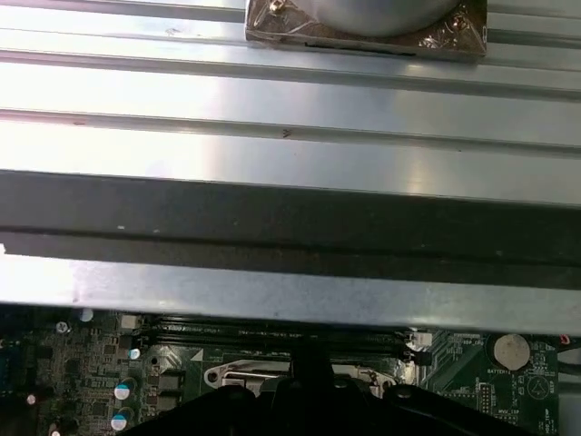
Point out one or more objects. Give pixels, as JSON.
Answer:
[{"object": "case wall", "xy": [290, 228]}]

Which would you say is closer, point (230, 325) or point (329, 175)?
point (230, 325)

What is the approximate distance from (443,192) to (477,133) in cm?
4.8

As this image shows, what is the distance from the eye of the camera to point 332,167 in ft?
0.76

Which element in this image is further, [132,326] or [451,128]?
[451,128]

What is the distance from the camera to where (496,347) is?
0.19 metres

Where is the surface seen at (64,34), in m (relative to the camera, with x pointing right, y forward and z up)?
(-0.148, 0.235, 0.124)

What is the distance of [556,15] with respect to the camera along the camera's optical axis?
0.813 ft

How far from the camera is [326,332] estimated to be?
19.3cm

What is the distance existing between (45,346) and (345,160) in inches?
7.95

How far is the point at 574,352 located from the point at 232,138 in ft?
0.81

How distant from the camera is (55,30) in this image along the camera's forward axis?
23.5 cm

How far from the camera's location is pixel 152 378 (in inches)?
7.45

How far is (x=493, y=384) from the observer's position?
0.643 feet

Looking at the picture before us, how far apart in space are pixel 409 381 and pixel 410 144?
5.69 inches

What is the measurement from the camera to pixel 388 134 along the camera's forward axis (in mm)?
236

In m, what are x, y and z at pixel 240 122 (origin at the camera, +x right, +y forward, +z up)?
(-0.031, 0.234, 0.065)
